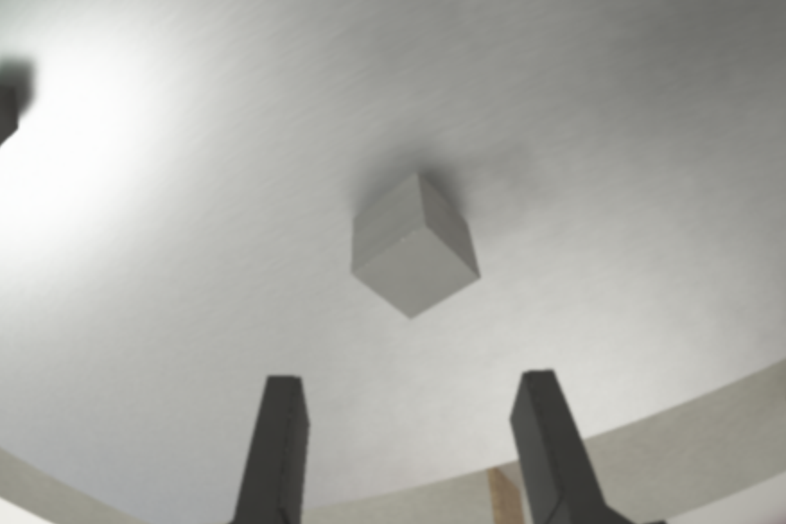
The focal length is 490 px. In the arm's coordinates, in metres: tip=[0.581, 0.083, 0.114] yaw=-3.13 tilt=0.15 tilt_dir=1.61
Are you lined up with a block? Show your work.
Block: pixel (413, 248)
Spot straight below the gripper: (392, 149)
Offset right in the image ≈ 0.009 m
Offset up in the image ≈ -0.028 m
Image right, in the arm's axes = (cos(yaw), sin(yaw)) = (cos(-3.13), sin(-3.13)) = (-1.000, -0.012)
Image up, in the arm's axes = (-sin(yaw), cos(yaw)) = (0.012, -1.000)
Move = offset right × image right + offset up × image up = 0.009 × (-1.000, -0.012) + (-0.028) × (0.012, -1.000) = (-0.009, 0.028) m
New position = tip + move = (0.581, 0.083) + (-0.009, 0.028) = (0.572, 0.111) m
Distance to move = √((-0.009)² + 0.028²) = 0.029 m
Lined up (within 0.02 m)? 0.029 ≥ 0.02, so no
